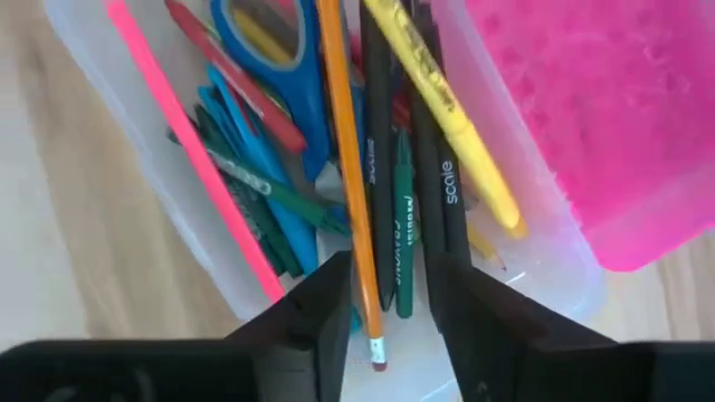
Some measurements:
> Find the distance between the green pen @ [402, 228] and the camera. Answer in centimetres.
15.4
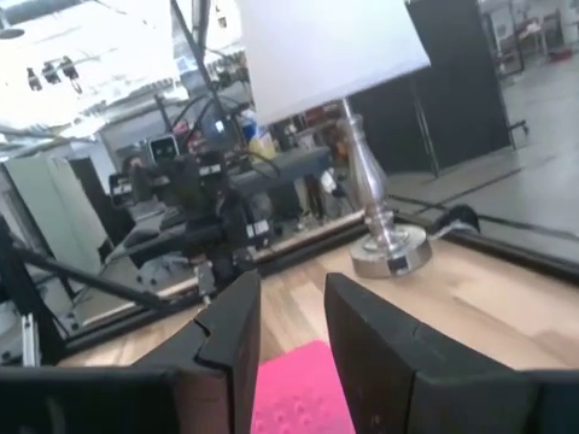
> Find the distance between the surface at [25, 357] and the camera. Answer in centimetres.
64.2
